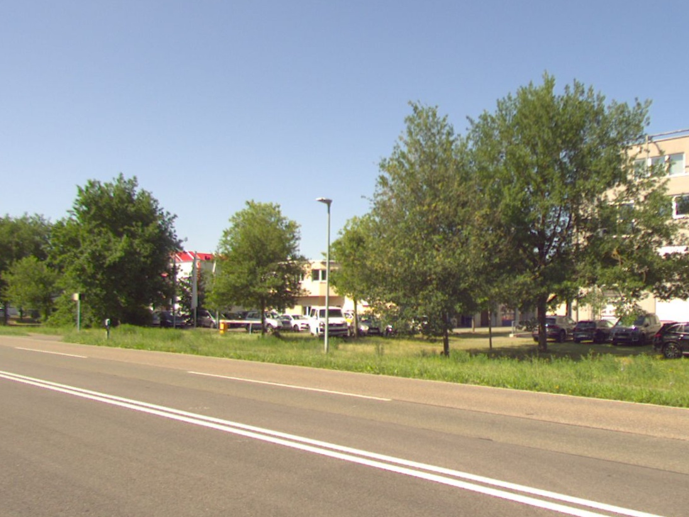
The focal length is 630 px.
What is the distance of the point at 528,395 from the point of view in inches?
432

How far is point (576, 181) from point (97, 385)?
837 inches

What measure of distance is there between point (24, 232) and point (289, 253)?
40.6 metres

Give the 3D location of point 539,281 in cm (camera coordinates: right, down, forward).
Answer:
(831, 93, 2592)

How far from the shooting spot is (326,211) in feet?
72.8

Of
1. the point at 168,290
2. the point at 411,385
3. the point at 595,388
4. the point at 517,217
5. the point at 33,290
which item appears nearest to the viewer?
the point at 595,388

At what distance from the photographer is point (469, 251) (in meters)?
22.1

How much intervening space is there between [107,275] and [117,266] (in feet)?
5.37

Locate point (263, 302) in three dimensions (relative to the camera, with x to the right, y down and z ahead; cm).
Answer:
(-433, 235, 3448)

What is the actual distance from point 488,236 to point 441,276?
9.89 ft

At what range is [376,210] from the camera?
2735cm

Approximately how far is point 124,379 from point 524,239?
21.6 metres

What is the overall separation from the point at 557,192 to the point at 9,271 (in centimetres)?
5426

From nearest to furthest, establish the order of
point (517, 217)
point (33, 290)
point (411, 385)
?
point (411, 385), point (517, 217), point (33, 290)

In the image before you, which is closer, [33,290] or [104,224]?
[104,224]

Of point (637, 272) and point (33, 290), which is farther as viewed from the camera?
point (33, 290)

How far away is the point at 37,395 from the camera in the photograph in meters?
10.6

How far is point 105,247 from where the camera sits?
44.0 m

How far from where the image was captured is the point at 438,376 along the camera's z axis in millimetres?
13481

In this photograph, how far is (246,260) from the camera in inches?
1310

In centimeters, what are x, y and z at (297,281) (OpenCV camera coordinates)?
(-243, 119, 3338)

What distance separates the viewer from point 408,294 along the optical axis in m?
24.1

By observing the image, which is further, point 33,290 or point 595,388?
point 33,290
